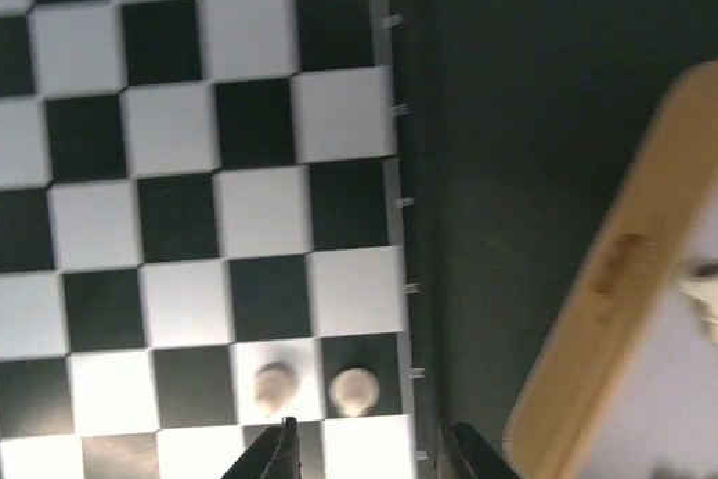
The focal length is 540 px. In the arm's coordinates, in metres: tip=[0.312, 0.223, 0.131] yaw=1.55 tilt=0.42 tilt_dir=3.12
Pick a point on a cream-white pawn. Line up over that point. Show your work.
Cream-white pawn: at (353, 393)
Spot straight below the gripper: (365, 344)
Error right in the image ≈ -0.005 m
Error up in the image ≈ -0.018 m
Image right, in the arm's axes = (cos(yaw), sin(yaw)) = (cos(1.55), sin(1.55)) = (0.021, 1.000)
Image up, in the arm's axes = (-sin(yaw), cos(yaw)) = (-1.000, 0.021)
Move = error right × image right + error up × image up = -0.005 × (0.021, 1.000) + (-0.018) × (-1.000, 0.021) = (0.018, -0.005) m
Target = tip + move = (0.312, 0.223) + (0.018, -0.005) = (0.330, 0.218) m
Length of the move = √(0.018² + (-0.005)²) = 0.019 m
Lined up already (within 0.02 m)? 0.019 < 0.02, so yes
